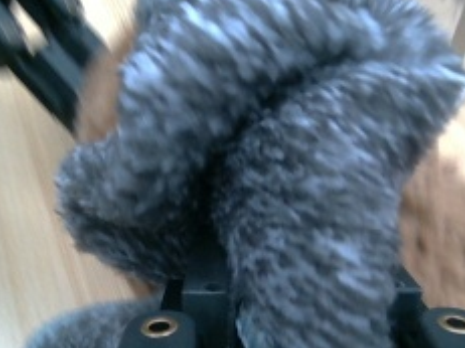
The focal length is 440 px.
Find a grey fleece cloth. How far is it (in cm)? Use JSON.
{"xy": [294, 83], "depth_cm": 7.9}
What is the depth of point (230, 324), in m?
0.08
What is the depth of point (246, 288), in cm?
7.7
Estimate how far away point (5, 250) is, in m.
0.22
